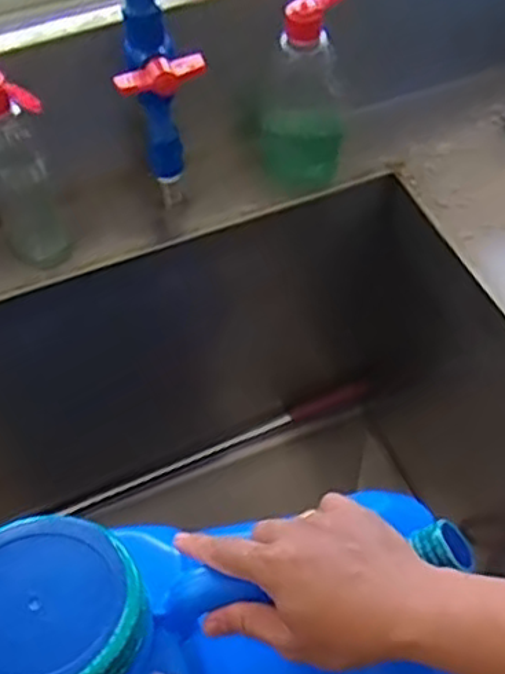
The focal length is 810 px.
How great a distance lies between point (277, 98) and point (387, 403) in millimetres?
417

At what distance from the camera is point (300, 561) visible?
421 mm

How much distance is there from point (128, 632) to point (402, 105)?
0.75 m

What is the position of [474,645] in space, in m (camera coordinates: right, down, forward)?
(0.105, 0.146, 0.366)

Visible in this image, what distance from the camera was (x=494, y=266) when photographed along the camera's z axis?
66.7 cm

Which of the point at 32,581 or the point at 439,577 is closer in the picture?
the point at 439,577

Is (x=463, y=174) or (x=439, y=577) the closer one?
(x=439, y=577)

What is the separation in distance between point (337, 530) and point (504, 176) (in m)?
0.49

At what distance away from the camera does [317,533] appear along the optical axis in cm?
43.7

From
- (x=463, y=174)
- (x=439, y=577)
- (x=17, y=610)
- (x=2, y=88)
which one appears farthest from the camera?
(x=463, y=174)

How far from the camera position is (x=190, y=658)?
478mm

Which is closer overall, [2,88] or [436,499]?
[2,88]

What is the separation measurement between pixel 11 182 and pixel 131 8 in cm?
15.3

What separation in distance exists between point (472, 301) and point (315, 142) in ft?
0.65

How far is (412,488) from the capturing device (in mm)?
972

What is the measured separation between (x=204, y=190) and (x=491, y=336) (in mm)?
314

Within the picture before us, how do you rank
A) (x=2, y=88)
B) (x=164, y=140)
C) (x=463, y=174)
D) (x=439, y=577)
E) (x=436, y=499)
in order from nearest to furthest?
(x=439, y=577)
(x=2, y=88)
(x=164, y=140)
(x=463, y=174)
(x=436, y=499)

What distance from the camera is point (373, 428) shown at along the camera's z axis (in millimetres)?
1020

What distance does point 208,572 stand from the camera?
0.47m

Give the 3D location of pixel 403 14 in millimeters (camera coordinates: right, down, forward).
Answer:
(169, -356, 937)

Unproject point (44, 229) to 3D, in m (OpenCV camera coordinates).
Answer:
(-0.167, -0.086, 0.665)

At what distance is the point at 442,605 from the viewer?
0.39 metres

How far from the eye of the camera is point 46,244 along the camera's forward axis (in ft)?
2.21
